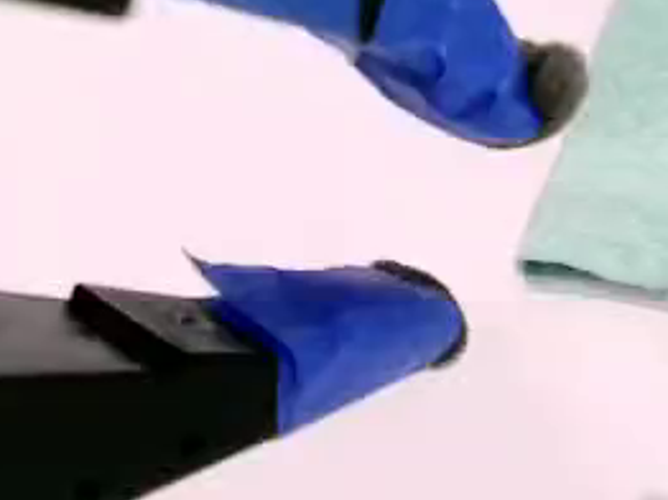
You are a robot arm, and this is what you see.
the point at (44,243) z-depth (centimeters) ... 35
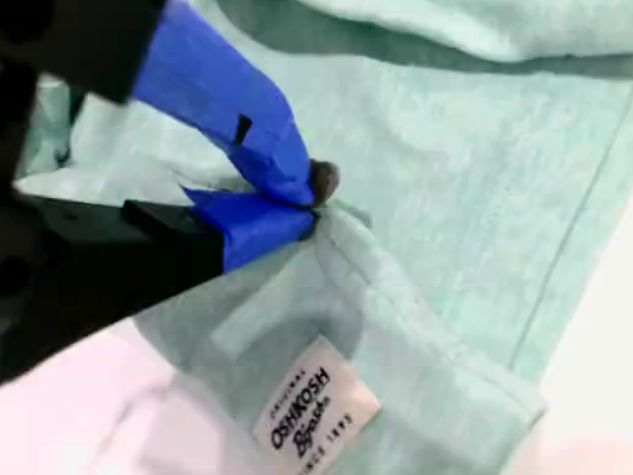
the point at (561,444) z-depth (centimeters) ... 9
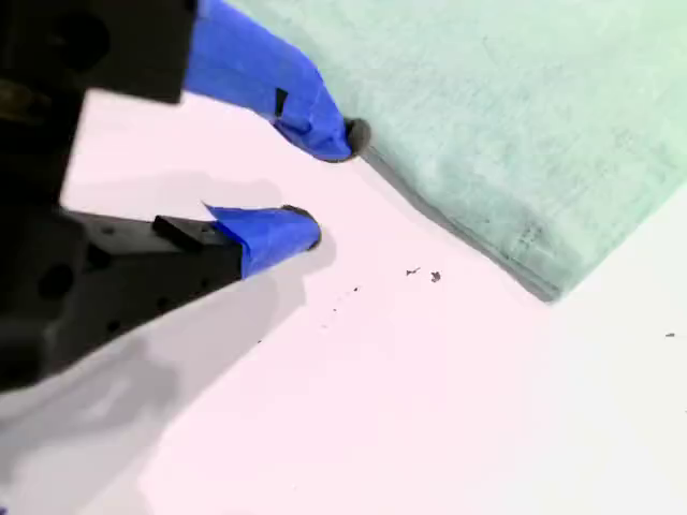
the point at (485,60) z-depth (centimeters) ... 19
